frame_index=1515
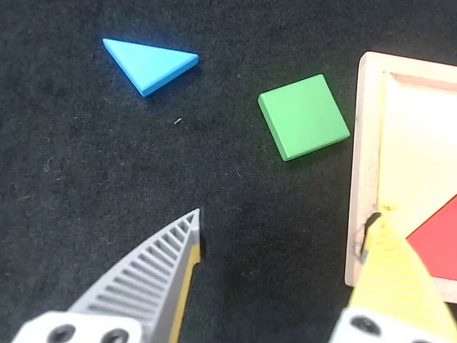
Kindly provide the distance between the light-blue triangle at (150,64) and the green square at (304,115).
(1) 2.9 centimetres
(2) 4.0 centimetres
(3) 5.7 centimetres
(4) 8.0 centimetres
4
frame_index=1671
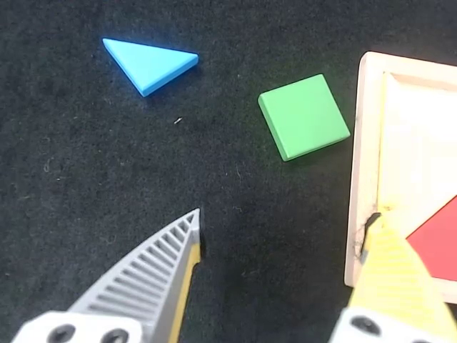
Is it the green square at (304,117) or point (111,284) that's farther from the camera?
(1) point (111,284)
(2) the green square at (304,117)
2
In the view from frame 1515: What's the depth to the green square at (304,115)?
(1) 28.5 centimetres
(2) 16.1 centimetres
2
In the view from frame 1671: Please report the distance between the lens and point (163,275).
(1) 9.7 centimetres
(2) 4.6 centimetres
1
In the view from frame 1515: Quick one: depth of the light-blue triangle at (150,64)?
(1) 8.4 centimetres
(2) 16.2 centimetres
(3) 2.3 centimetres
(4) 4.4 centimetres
2
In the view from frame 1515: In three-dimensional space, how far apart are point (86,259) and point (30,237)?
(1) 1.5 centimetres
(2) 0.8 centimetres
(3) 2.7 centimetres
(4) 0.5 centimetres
3
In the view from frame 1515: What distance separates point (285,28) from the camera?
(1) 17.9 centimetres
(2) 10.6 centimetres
1
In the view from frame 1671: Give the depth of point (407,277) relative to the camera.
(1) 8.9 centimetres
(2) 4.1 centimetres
1
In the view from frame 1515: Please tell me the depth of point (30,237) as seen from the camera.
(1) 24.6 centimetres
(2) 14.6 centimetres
2
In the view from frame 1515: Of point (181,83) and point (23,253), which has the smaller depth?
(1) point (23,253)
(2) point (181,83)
1
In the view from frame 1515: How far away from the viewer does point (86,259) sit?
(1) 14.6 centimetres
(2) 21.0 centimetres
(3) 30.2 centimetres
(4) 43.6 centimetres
1
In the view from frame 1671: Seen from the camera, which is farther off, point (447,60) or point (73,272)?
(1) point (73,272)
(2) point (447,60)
2
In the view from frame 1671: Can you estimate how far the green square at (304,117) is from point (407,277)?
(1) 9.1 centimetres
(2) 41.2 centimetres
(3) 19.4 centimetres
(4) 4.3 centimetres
1
